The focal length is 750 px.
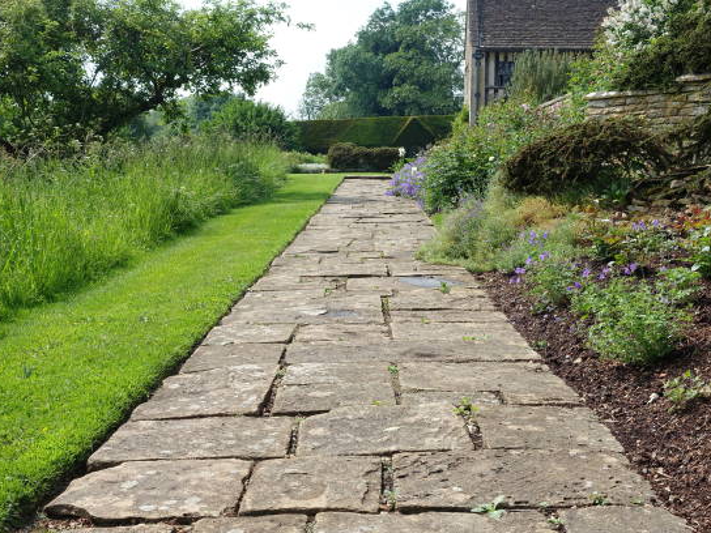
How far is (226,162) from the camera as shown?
13783mm

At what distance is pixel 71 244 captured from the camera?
6.32 meters

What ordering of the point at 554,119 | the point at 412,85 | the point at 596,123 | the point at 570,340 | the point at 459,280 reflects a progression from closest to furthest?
1. the point at 570,340
2. the point at 459,280
3. the point at 596,123
4. the point at 554,119
5. the point at 412,85

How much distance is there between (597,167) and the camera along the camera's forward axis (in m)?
7.09

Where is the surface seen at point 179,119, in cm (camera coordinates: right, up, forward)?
(-378, 316, 1611)

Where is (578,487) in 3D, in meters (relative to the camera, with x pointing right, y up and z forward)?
(0.72, -0.71, 2.40)

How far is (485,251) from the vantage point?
6730mm

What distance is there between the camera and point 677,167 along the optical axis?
22.3 feet

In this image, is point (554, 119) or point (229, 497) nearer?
point (229, 497)

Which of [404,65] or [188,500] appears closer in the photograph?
[188,500]

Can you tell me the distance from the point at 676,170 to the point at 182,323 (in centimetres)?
458

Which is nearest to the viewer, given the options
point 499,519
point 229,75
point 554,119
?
point 499,519

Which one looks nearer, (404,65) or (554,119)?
(554,119)

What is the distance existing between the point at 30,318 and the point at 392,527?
355cm

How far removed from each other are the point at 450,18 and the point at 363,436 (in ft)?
196

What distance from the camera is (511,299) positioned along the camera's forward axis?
207 inches

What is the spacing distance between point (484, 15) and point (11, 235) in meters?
21.6

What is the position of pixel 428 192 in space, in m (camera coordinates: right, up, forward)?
(1.08, 1.10, 11.13)

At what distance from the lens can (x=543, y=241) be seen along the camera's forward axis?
593 centimetres

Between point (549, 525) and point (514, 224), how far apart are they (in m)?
5.09

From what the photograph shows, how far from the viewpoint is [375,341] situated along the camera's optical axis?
13.8 feet

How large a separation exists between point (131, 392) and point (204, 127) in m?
14.2

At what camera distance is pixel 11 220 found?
6.26m
